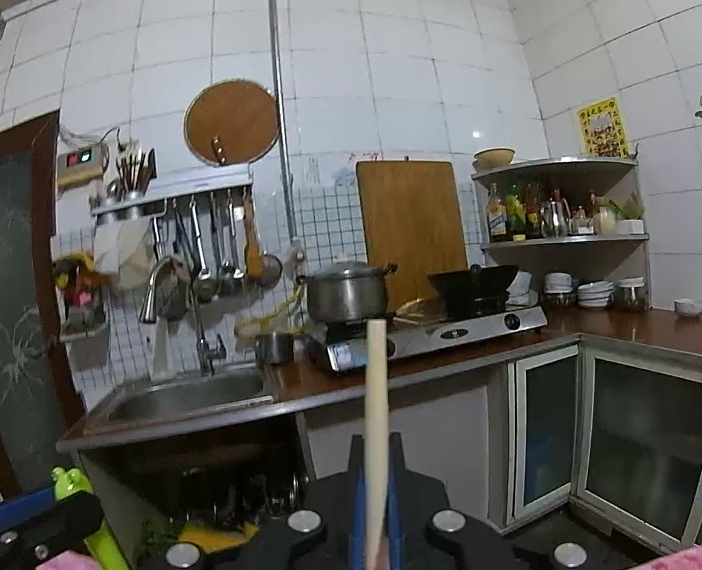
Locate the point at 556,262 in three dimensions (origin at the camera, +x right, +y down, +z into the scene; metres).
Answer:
(0.950, -0.128, 1.661)

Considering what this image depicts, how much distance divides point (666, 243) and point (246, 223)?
64.10 inches

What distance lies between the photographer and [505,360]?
102.3 centimetres

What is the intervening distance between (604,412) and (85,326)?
5.576ft

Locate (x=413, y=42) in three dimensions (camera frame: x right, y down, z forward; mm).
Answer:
(270, -1161, 1599)

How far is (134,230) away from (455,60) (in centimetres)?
158.8

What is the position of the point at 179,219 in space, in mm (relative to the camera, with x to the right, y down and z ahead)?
(-580, -237, 1244)

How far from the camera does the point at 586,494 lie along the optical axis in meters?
1.076

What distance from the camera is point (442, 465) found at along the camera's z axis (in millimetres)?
1041

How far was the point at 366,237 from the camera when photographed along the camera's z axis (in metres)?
1.509

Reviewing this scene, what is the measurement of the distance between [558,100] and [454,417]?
5.438 ft

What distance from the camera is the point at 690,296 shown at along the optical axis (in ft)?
3.678

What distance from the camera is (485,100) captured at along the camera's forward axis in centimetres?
170.0

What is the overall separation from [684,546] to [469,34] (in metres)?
2.324

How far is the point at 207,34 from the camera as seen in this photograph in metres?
1.336

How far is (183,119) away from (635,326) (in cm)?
177.0

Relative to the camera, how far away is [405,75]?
5.194 feet

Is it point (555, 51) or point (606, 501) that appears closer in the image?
point (606, 501)

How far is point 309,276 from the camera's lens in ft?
3.841

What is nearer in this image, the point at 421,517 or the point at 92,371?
the point at 421,517

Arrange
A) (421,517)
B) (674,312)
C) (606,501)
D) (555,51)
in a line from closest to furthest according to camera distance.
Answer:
(421,517), (606,501), (674,312), (555,51)

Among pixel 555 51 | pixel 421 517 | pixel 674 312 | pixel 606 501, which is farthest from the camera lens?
pixel 555 51

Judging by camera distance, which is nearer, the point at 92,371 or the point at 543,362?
the point at 543,362
